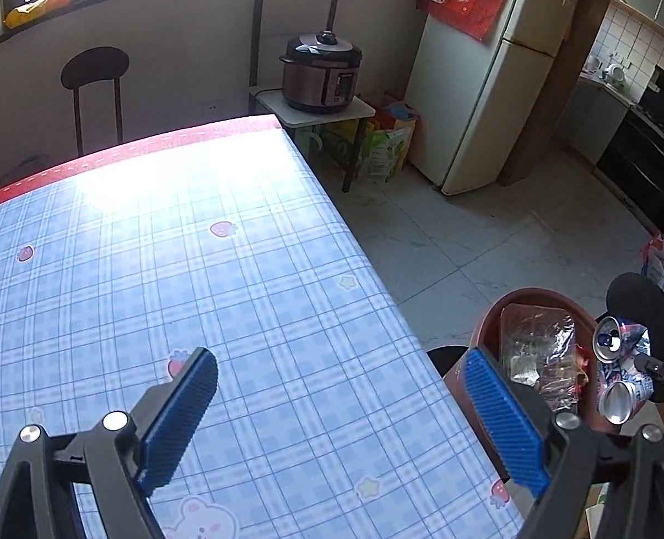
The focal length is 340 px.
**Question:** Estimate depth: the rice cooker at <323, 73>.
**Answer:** 99.4 cm.

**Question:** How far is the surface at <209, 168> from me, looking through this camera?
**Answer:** 41.4 cm.

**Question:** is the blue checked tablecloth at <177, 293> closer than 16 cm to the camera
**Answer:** No.

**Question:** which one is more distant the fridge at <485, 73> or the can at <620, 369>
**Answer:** The fridge.

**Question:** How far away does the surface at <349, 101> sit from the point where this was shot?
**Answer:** 113.8 cm.

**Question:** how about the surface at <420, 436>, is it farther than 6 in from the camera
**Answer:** Yes.

